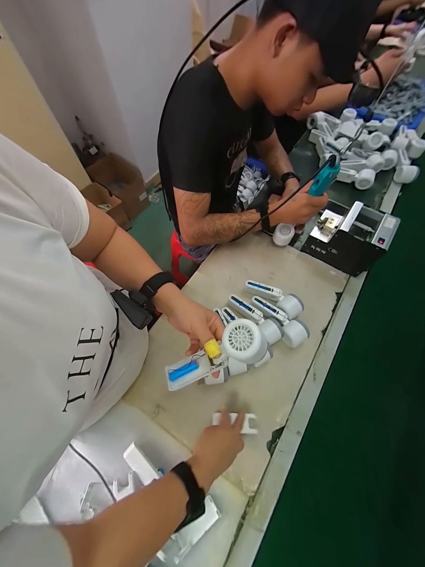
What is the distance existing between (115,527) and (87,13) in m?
1.693

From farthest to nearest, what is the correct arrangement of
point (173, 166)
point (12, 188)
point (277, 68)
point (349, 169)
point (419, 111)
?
point (419, 111) → point (349, 169) → point (173, 166) → point (277, 68) → point (12, 188)

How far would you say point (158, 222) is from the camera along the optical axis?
5.292 feet

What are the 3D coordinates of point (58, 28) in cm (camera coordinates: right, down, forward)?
(-71.8, -119.2, 99.9)

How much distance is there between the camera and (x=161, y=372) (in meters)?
0.538

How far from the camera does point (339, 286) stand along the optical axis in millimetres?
632

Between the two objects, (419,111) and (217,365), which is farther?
(419,111)

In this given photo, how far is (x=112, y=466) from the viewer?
0.446 meters

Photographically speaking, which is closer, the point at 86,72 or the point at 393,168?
the point at 393,168

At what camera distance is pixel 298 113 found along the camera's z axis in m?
0.993

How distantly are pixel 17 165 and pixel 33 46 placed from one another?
1.542 meters

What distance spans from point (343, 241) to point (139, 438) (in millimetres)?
691

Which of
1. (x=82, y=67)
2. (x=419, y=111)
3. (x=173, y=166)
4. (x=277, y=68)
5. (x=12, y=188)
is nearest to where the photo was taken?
(x=12, y=188)

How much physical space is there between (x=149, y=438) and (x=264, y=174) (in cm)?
143.7

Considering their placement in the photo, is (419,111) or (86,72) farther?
(86,72)

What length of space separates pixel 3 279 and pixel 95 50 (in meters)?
1.506

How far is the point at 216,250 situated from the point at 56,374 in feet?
1.821

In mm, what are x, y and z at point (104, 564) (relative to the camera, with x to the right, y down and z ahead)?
(-116, 300, 228)

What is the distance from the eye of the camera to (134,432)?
0.479m

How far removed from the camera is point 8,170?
7.01 inches

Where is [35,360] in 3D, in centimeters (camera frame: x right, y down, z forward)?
(-16.0, 6.9, 19.3)

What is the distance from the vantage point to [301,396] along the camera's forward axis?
51.6 cm

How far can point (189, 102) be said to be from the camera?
521mm
